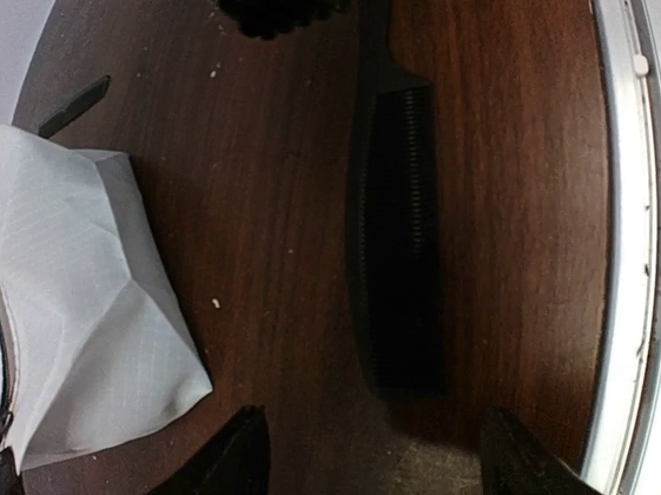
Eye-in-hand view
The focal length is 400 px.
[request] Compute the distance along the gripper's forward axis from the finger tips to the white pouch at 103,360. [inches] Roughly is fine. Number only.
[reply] 1
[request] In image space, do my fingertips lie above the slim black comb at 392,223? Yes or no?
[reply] No
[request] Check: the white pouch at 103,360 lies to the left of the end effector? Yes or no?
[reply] Yes
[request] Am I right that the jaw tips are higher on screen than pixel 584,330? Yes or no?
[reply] No
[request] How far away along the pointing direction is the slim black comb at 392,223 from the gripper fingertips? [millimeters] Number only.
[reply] 64
